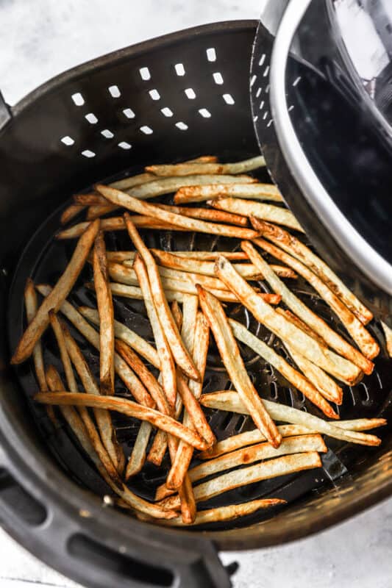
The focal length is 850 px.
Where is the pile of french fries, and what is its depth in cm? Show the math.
Pixel: (194, 335)
Opposite edges: (141, 173), (253, 511)
Span in the image = √((253 − 141)² + (511 − 173)²) = 356 px
Physical span ≈ 19.5 cm
Distance = focal length × physical span / span in the image = 850 × 19.5 / 356 = 46.6 cm
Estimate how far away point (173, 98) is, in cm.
51.0
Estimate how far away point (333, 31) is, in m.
0.395
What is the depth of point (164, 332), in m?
0.458
